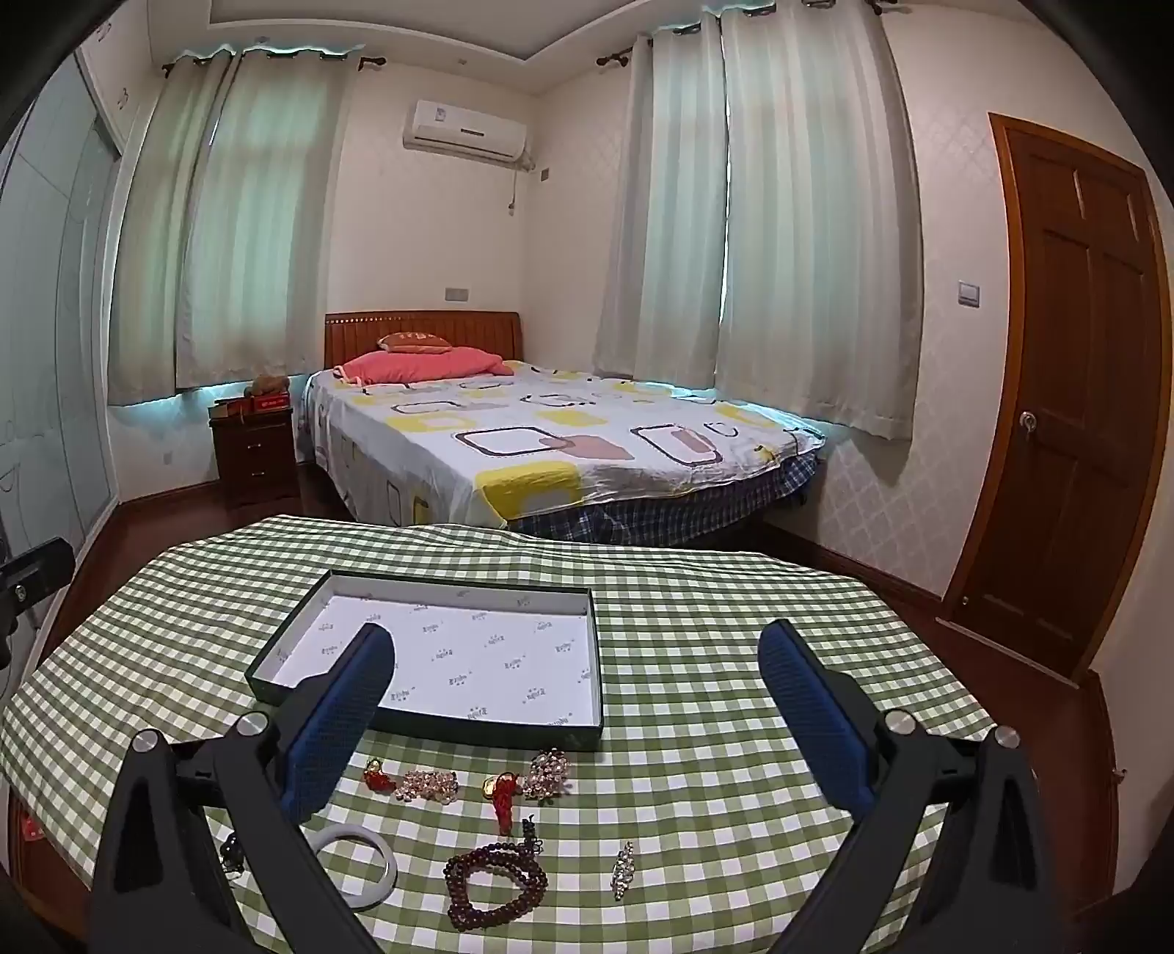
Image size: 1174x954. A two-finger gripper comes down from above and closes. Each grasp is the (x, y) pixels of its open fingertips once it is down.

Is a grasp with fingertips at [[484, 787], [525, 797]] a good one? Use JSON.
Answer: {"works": true}

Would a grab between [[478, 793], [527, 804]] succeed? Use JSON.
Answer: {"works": true}

